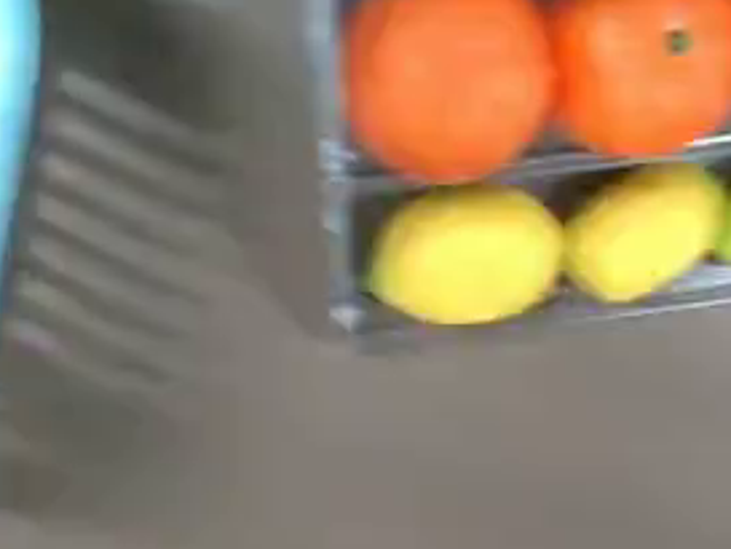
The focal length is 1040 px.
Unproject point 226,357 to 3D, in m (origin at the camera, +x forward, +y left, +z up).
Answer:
(0.502, 0.065, -0.040)

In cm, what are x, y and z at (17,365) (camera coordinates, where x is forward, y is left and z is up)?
(49.7, 16.0, -4.3)

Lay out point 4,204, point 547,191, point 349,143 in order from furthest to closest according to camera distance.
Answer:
point 547,191 → point 349,143 → point 4,204

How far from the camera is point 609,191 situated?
1.504ft

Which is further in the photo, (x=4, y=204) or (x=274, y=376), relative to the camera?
(x=274, y=376)

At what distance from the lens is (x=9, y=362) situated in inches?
19.55

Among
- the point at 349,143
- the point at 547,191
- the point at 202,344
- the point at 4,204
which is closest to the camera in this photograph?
the point at 4,204

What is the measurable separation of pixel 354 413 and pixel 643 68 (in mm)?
238

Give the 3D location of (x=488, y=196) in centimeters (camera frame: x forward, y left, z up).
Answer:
(44.2, -5.3, 3.3)

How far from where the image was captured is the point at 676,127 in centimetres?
35.2

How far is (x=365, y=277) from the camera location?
1.610ft

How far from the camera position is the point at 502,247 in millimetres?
440

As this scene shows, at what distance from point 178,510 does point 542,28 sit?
0.300m

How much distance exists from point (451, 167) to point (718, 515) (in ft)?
0.964

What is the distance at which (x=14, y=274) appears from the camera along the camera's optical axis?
491 millimetres

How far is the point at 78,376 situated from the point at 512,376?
0.208 metres

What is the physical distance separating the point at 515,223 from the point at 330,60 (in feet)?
0.510

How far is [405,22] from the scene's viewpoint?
0.329m

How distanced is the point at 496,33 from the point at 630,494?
0.291m

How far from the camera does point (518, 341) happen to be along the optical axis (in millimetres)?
511

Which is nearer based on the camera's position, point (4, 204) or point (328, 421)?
point (4, 204)

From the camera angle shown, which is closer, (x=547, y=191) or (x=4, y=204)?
(x=4, y=204)

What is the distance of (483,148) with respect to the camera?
0.340 metres
